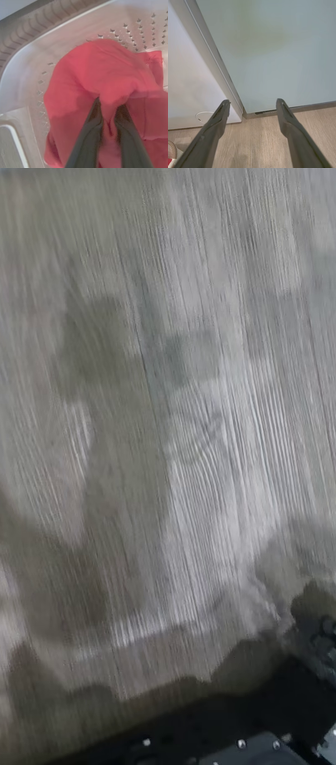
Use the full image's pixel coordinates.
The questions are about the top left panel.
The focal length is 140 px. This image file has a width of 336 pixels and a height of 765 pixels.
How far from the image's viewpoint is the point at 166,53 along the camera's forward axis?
0.180m

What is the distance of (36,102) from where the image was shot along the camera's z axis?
0.595 ft

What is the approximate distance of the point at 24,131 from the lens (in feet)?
0.586

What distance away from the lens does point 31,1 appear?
8.90 inches

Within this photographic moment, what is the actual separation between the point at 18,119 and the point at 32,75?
0.053m

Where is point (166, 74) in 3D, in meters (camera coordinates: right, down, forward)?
(0.129, -0.015, 0.199)

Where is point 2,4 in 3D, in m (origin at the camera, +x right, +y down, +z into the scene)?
(-0.116, -0.115, 0.224)

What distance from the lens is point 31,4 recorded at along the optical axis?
235 millimetres

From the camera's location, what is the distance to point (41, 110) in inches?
7.37

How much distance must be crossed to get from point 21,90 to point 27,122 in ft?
0.136

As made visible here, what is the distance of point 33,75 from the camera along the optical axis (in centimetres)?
16.5

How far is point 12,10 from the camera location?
0.246 metres

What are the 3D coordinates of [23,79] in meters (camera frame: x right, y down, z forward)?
(-0.062, -0.004, 0.163)

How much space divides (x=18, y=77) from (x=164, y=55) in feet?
0.614

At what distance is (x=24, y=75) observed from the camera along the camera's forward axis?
0.526 ft
